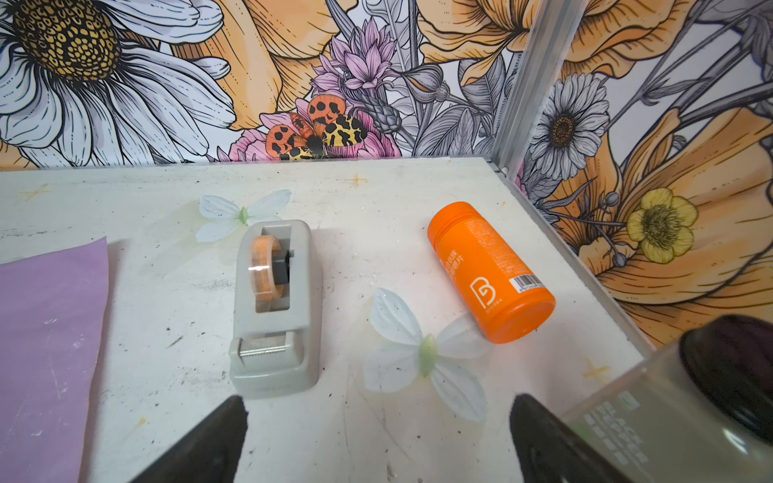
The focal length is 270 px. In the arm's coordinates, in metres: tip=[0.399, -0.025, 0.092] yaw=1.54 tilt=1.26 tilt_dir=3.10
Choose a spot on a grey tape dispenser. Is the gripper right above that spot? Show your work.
Grey tape dispenser: at (274, 309)
Spot straight below the gripper: (373, 465)
Gap right in the image ~ -0.068 m
Gap up in the image ~ 0.077 m
Image right, in the arm's axes = (cos(yaw), sin(yaw)) = (cos(1.54), sin(1.54)) = (0.031, 1.000)
Image up, in the arm's axes = (-sin(yaw), cos(yaw)) = (-1.000, 0.031)
Move = gap right * image right + gap up * image up = -0.068 * (0.031, 1.000) + 0.077 * (-1.000, 0.031) = (-0.079, -0.066) m
New position = tip + move = (0.399, -0.025) + (-0.079, -0.066) = (0.320, -0.091) m
Length of the move = sqrt((-0.079)**2 + (-0.066)**2) = 0.103 m
Lined up (within 0.02 m)? 0.103 >= 0.02, so no
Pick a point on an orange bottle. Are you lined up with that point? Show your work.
Orange bottle: at (491, 272)
Spot straight below the gripper: (373, 465)
Gap right in the image ~ 0.083 m
Gap up in the image ~ 0.098 m
Image right, in the arm's axes = (cos(yaw), sin(yaw)) = (cos(1.54), sin(1.54)) = (0.031, 1.000)
Image up, in the arm's axes = (-sin(yaw), cos(yaw)) = (-1.000, 0.031)
Move = gap right * image right + gap up * image up = 0.083 * (0.031, 1.000) + 0.098 * (-1.000, 0.031) = (-0.095, 0.086) m
New position = tip + move = (0.399, -0.025) + (-0.095, 0.086) = (0.304, 0.061) m
Length of the move = sqrt((-0.095)**2 + 0.086**2) = 0.128 m
Lined up (within 0.02 m)? 0.128 >= 0.02, so no
